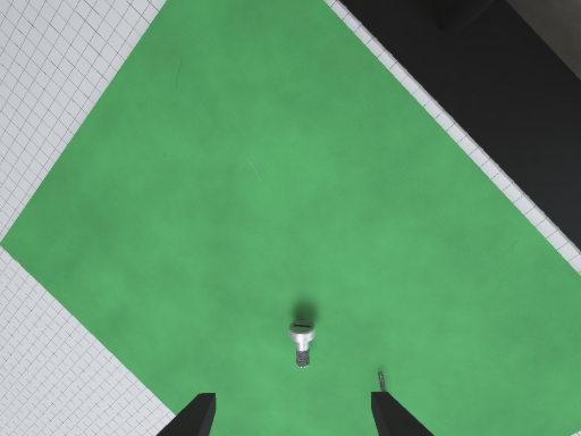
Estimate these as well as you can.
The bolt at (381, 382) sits 0.273m from the camera.
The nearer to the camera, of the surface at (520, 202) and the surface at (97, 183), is the surface at (520, 202).
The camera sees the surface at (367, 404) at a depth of 0.286m.
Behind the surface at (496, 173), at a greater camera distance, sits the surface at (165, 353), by 0.088m.
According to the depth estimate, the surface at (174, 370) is 0.317m from the camera.
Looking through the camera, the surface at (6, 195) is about 0.306m away.
